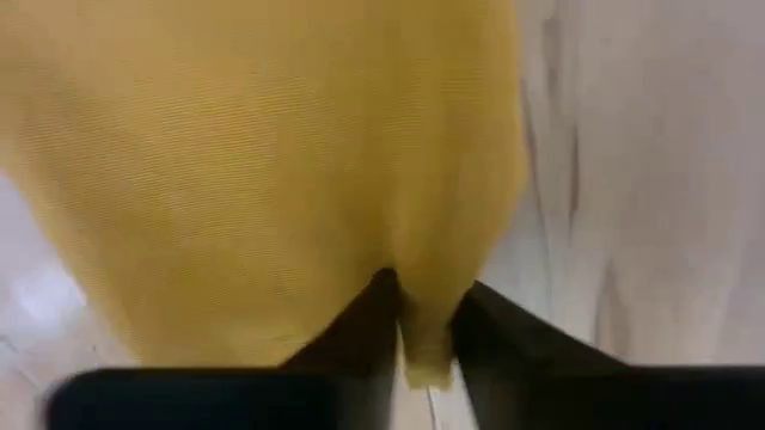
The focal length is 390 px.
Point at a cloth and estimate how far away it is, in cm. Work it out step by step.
Position in the image: (261, 145)
Endpoints: (24, 191), (518, 191)
Size in the image = 518 - 24 = 494 px
True size ~ 13.1 cm
Distance = focal length * true size / size in the image = 390 * 13.1 / 494 = 10.3 cm
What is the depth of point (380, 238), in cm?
10.2
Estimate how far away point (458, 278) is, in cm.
9.6
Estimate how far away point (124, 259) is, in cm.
11.0
